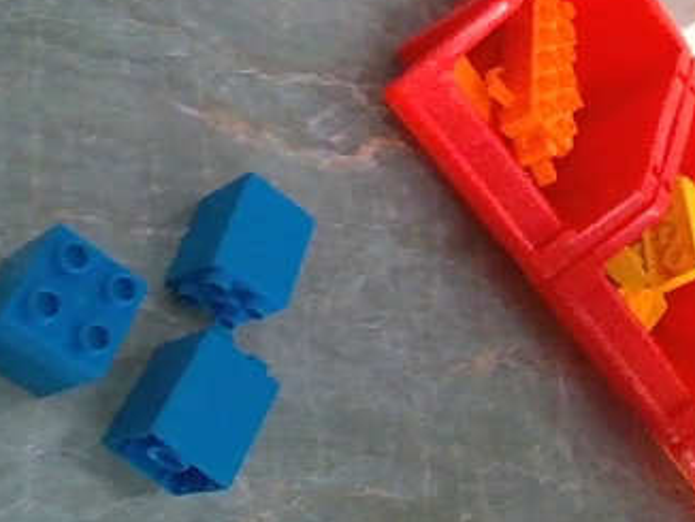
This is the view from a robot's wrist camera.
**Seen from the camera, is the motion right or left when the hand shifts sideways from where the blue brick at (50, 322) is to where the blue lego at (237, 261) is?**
right

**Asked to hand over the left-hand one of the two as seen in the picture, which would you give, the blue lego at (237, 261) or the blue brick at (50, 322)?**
the blue brick

